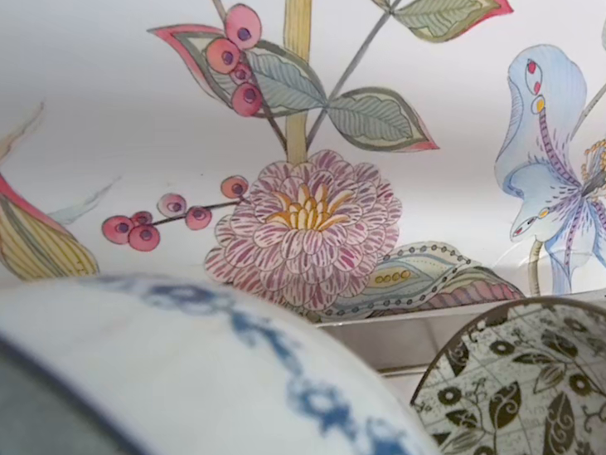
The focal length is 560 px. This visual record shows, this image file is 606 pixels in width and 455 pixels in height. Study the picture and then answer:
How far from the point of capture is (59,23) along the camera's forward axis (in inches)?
7.73

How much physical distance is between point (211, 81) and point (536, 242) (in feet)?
0.724

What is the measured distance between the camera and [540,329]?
0.480 feet

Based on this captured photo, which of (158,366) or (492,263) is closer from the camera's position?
(158,366)

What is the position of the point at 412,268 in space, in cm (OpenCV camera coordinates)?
(6.1, 2.1, 30.8)

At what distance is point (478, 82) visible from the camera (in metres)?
0.247

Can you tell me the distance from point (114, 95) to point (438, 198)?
0.496 ft

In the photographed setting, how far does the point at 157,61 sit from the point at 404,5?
0.291 feet

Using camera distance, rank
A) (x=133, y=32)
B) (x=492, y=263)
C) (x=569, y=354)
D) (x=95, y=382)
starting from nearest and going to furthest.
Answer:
(x=95, y=382) < (x=569, y=354) < (x=133, y=32) < (x=492, y=263)

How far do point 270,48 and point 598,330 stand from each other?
14.8cm

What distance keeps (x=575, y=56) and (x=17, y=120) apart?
225mm

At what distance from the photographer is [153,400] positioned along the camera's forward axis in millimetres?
62

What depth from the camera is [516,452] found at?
0.584 ft

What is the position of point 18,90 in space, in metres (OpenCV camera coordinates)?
(-0.081, -0.039, 0.206)

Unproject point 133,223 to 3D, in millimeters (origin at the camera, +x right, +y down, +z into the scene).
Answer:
(-60, -1, 247)

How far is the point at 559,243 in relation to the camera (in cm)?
34.4

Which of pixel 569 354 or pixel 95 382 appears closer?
pixel 95 382

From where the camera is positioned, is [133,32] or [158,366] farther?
[133,32]

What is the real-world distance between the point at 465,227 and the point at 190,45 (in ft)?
0.558

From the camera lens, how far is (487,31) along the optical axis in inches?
9.09

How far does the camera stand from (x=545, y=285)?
1.136 ft

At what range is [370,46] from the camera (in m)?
0.224

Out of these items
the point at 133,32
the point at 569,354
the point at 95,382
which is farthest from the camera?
the point at 133,32
